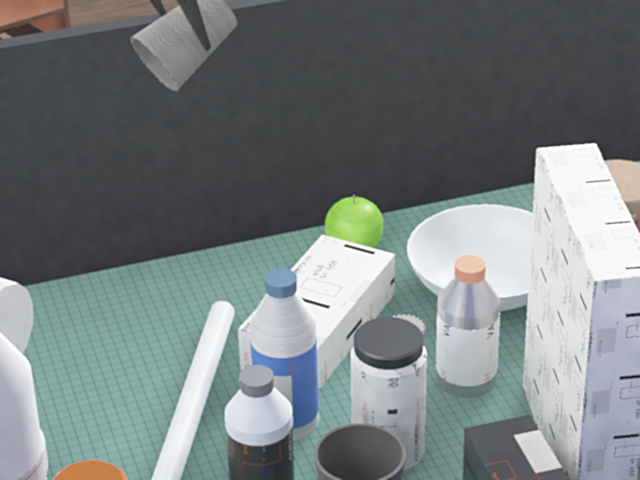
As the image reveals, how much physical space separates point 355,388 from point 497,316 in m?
0.18

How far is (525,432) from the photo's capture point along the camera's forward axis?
1.56 meters

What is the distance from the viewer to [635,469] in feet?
5.02

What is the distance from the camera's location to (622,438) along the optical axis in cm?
150.7

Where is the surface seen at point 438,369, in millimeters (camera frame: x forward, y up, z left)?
(1725, -128, -117)

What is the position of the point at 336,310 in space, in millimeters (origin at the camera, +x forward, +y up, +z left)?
(1753, -71, -17)

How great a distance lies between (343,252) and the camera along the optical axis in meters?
1.84

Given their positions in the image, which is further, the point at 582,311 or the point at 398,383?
the point at 398,383

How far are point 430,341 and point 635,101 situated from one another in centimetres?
54.5

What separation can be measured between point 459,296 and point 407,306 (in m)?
0.18

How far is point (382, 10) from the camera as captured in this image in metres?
1.98

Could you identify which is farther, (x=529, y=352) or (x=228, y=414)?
(x=529, y=352)

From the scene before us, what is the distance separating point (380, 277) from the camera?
5.942 ft

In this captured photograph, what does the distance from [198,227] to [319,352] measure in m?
0.40

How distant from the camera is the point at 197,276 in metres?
1.90

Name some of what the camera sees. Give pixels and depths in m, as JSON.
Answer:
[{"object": "jar", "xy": [391, 381], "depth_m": 1.561}, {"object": "cup", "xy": [181, 43], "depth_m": 1.755}]

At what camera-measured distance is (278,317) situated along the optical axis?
63.02 inches

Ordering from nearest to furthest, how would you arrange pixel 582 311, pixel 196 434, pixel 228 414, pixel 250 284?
pixel 582 311, pixel 228 414, pixel 196 434, pixel 250 284
